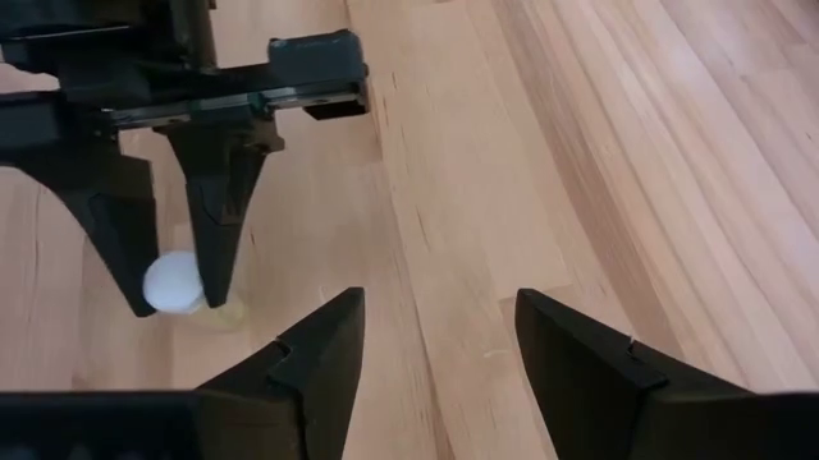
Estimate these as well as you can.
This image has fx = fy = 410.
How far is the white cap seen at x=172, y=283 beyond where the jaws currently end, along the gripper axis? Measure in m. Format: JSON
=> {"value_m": 0.060}
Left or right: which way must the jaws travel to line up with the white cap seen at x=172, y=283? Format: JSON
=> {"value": "left"}
